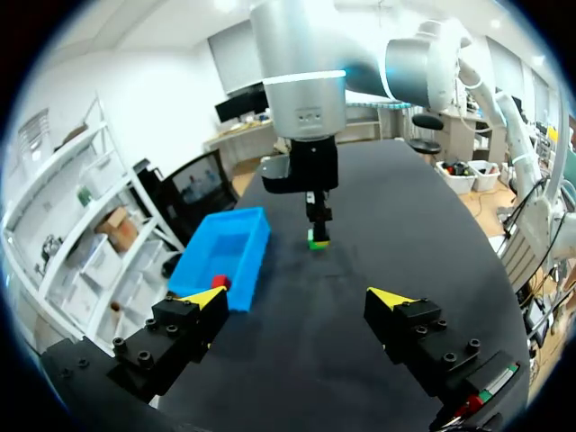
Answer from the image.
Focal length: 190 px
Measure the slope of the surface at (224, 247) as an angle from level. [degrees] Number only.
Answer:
2
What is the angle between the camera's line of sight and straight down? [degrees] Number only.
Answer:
54
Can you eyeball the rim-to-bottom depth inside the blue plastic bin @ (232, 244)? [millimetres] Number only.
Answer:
68
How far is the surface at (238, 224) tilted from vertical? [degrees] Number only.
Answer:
3
